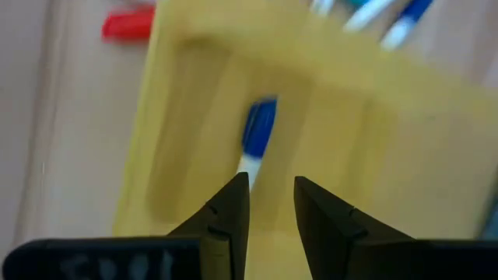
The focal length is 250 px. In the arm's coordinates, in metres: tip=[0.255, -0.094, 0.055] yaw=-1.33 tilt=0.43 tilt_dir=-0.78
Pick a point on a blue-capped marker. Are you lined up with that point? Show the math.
Blue-capped marker: at (260, 120)
Spot straight below the gripper: (242, 166)
Gap right in the picture ≈ 0.011 m
Gap up in the picture ≈ 0.026 m
Picture right, in the arm's axes = (cos(yaw), sin(yaw)) = (cos(-1.33), sin(-1.33)) = (0.238, -0.971)
Picture up, in the arm's axes = (-sin(yaw), cos(yaw)) = (0.971, 0.238)
Move = gap right × picture right + gap up × picture up = 0.011 × (0.238, -0.971) + 0.026 × (0.971, 0.238) = (0.028, -0.004) m
Target = tip + move = (0.255, -0.094) + (0.028, -0.004) = (0.283, -0.098) m
Length of the move = √(0.028² + (-0.004)²) = 0.028 m
Lined up (within 0.02 m)? 0.028 ≥ 0.02, so no
